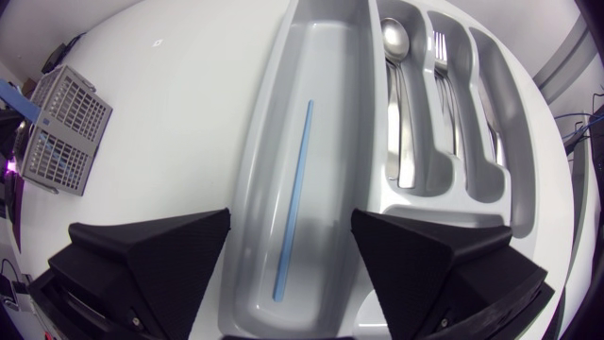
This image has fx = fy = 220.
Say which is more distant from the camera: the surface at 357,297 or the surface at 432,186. the surface at 432,186
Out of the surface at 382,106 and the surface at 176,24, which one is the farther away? the surface at 176,24
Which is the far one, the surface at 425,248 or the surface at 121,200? the surface at 121,200
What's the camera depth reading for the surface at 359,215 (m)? 0.10 m
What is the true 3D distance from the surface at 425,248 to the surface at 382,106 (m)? 0.11 m
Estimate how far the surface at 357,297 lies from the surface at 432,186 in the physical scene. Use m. 0.10 m
